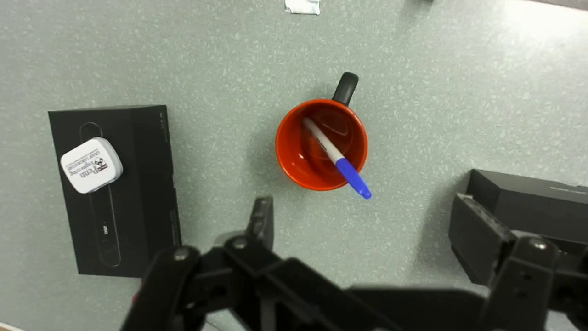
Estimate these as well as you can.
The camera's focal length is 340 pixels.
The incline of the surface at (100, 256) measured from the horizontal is 1 deg.
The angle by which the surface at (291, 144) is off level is 82 deg.
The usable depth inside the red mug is 8.0 cm.
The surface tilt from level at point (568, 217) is 3 deg.
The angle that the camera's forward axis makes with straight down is 16 deg.
